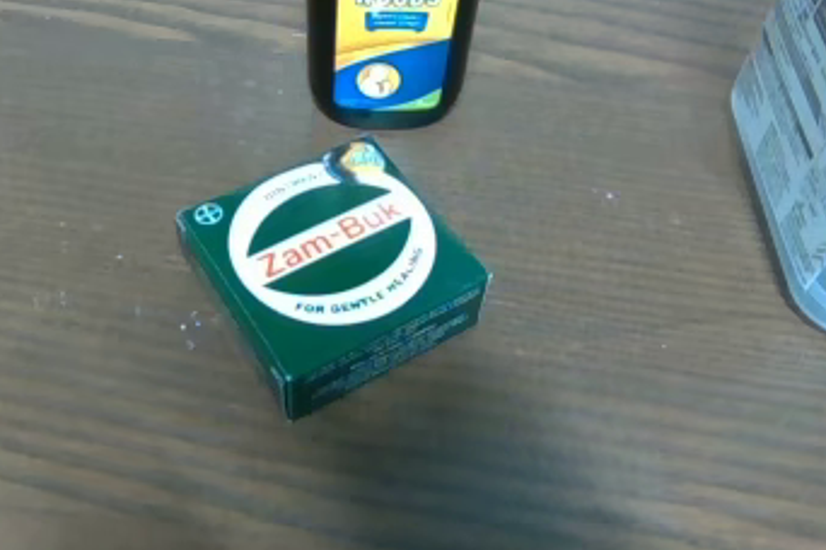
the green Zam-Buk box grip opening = 61 millimetres
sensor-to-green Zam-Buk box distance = 209 millimetres
